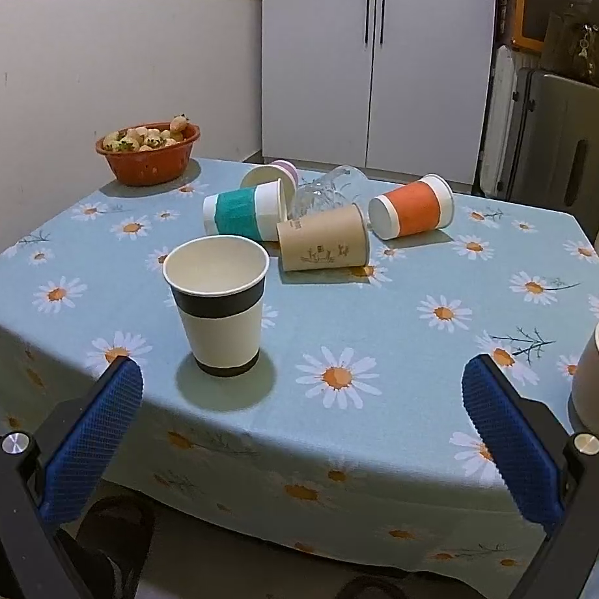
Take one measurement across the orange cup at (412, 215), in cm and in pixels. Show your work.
True size ≈ 6.0 cm
Edges: (405, 185), (417, 233)
Apparent size = √((417 - 405)² + (233 - 185)²) = 49 px
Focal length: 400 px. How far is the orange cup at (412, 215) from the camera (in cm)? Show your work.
Distance from the camera = focal length × true size / apparent size = 400 × 6.0 / 49 = 49.0 cm
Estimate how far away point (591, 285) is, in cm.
39.8
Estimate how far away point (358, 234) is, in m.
0.391
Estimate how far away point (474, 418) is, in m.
0.098
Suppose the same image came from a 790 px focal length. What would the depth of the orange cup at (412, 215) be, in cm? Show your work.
Distance from the camera = focal length × true size / apparent size = 790 × 6.0 / 49 = 96.7 cm
